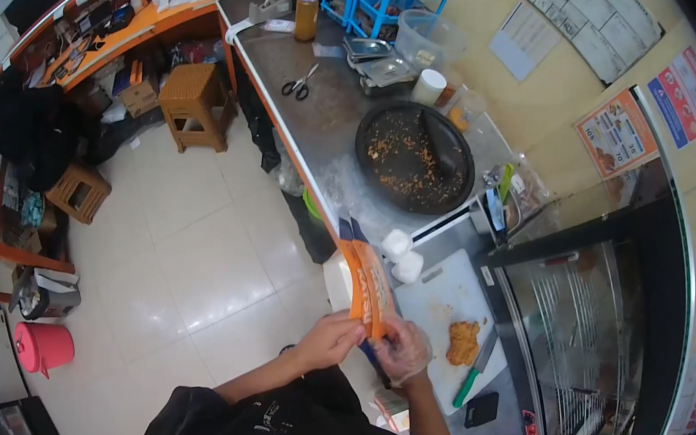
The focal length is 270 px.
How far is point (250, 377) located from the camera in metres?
0.362

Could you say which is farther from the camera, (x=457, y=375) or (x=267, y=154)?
(x=267, y=154)

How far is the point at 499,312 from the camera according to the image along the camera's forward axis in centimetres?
67.2

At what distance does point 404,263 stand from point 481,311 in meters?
0.318

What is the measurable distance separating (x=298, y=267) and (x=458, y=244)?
0.933m

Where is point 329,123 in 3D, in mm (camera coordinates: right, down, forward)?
(-55, -293, 797)

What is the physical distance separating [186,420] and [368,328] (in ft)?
2.960

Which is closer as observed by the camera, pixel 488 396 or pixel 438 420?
pixel 438 420

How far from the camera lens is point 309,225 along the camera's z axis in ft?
4.564

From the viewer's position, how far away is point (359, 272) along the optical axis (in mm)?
433

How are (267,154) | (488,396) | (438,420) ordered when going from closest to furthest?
(438,420), (488,396), (267,154)

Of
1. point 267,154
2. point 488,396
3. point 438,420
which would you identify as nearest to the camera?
point 438,420

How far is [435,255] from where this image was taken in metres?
0.753

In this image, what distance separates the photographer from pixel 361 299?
1.374 feet

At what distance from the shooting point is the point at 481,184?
851 millimetres

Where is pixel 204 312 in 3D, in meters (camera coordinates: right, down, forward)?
(-0.812, 0.534, 1.293)

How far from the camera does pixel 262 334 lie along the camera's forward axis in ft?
4.598

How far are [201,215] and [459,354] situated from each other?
1521 mm

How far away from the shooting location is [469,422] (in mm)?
589

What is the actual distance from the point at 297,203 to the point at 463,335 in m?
1.014

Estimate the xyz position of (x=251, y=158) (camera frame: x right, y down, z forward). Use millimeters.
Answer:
(-557, -346, 1465)

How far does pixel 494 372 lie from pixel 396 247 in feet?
1.755
